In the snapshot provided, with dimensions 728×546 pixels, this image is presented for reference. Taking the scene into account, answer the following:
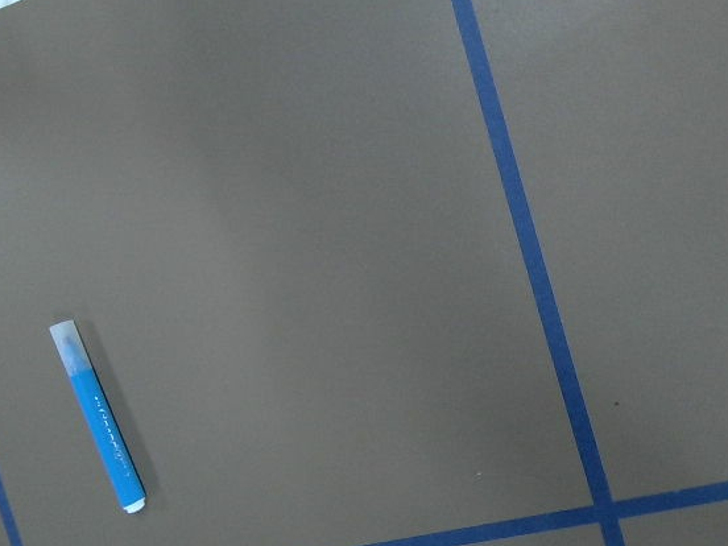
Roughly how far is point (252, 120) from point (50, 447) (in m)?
0.27

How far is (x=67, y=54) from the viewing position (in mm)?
391

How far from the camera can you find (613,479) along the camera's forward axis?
335 mm

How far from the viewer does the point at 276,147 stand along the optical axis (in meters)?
0.36

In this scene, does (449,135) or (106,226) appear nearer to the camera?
(449,135)

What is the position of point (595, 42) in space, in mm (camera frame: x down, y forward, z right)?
(-120, 323, 121)

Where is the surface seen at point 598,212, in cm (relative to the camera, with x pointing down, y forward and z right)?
(-3.2, 32.8, 12.4)

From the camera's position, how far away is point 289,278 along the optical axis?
368 millimetres

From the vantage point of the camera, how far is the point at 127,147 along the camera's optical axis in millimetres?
386

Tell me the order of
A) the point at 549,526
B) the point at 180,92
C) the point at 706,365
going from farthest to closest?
the point at 180,92 > the point at 549,526 > the point at 706,365

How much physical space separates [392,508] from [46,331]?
0.848 ft

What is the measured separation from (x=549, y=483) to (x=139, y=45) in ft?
1.18

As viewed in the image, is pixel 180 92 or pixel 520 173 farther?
pixel 180 92

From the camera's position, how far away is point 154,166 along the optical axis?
383 millimetres

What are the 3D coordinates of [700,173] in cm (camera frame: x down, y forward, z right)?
(-5.1, 31.6, 17.2)

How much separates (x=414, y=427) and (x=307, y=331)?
8.5 cm

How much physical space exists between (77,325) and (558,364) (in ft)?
1.01

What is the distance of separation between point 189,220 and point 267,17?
0.13 metres

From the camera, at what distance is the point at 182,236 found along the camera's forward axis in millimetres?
382

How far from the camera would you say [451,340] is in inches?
13.74

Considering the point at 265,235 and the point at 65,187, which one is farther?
the point at 65,187

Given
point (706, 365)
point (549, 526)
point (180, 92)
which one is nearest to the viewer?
point (706, 365)

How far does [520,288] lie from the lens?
33.9 cm
